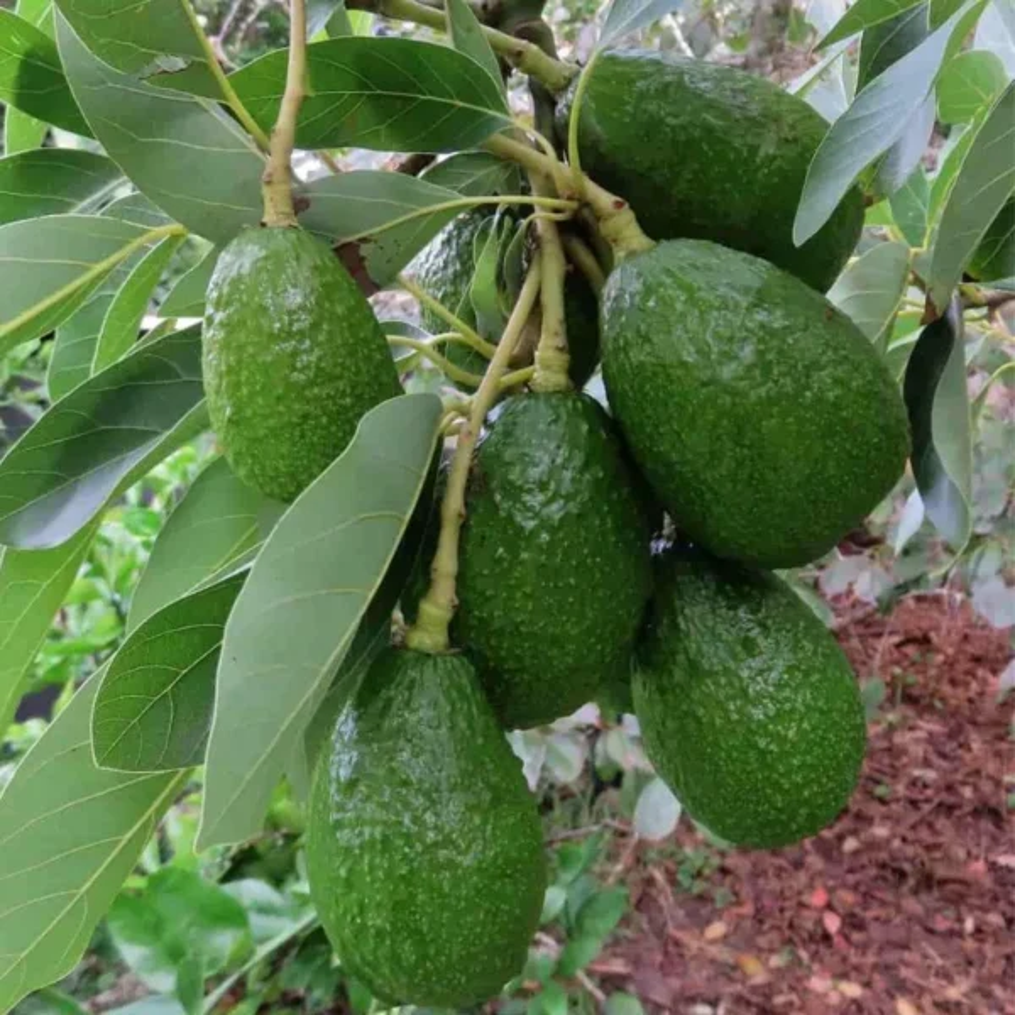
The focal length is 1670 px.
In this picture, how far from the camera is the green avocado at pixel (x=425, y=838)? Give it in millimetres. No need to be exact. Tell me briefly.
Estimated at 520 mm.
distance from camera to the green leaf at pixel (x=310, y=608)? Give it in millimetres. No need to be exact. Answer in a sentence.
It's about 497 mm away.
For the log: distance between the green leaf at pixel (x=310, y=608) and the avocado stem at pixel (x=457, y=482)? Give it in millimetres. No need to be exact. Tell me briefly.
83 mm
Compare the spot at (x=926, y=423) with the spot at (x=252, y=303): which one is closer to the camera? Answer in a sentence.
That would be the spot at (x=252, y=303).
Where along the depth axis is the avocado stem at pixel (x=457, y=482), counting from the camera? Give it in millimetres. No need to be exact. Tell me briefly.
557 mm.
